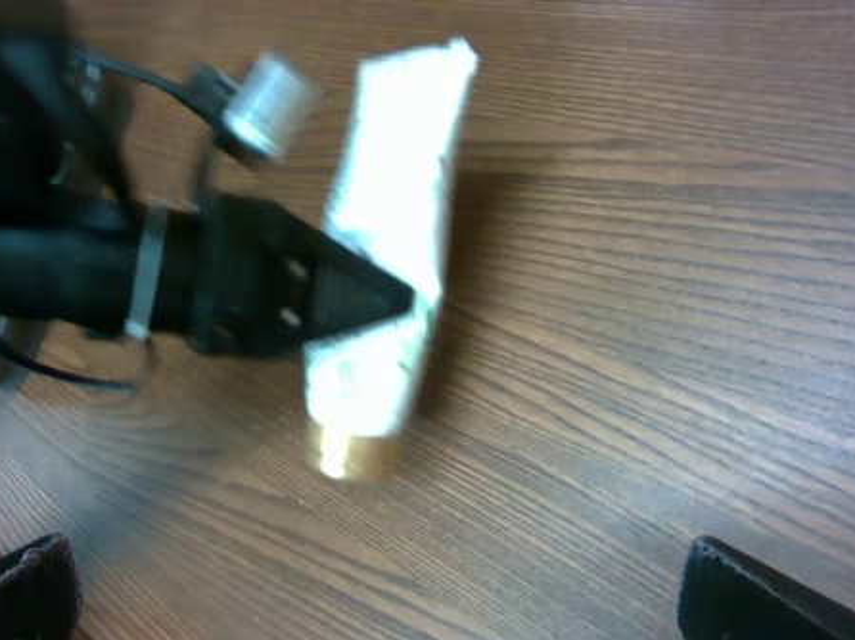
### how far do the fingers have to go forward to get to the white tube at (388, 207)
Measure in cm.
23.3

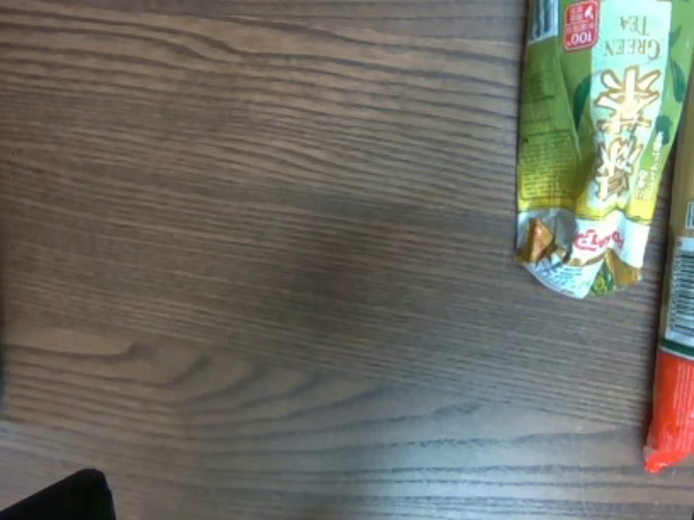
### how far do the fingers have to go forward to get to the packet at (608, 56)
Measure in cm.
13.2

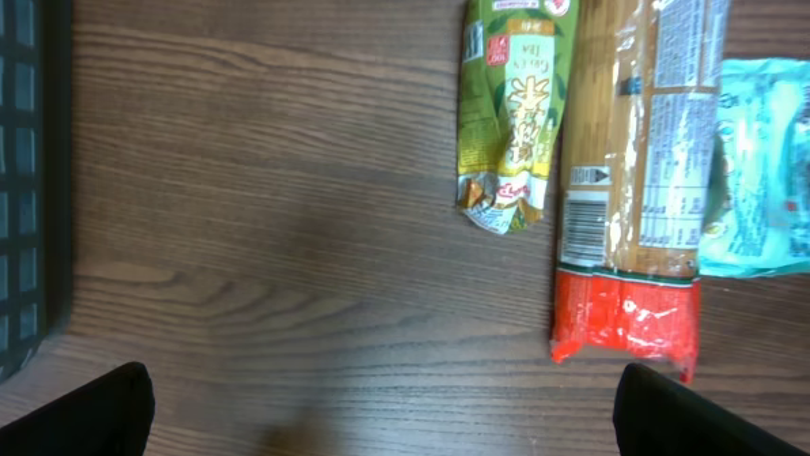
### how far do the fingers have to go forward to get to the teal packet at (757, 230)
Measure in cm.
15.4

